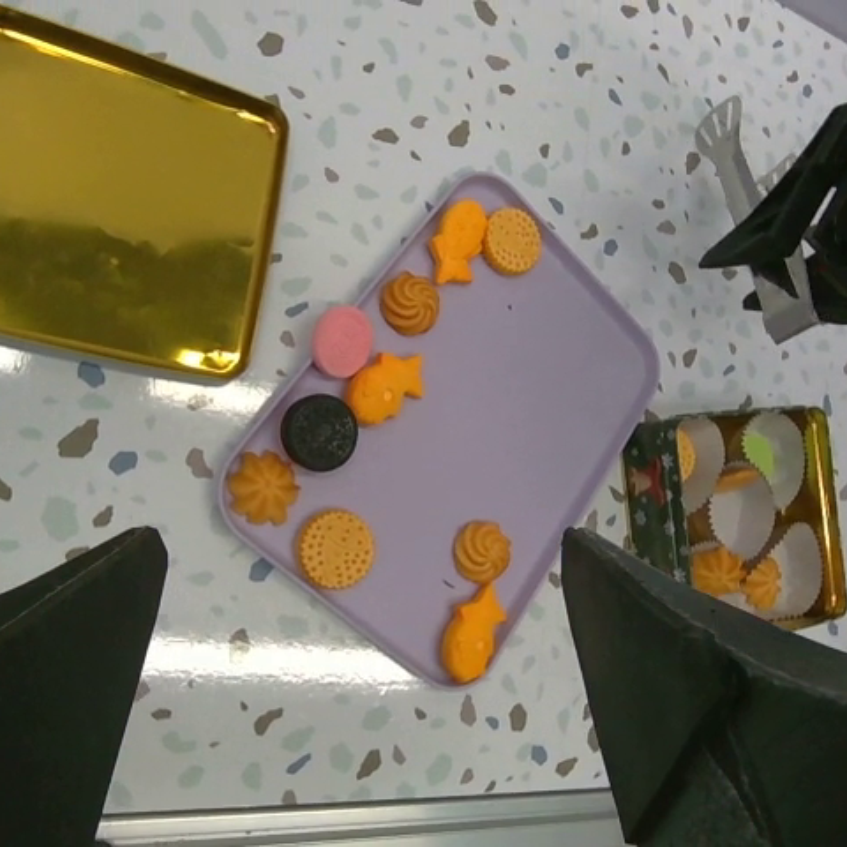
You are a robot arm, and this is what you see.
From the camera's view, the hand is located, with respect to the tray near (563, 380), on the left.
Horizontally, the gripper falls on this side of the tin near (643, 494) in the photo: left
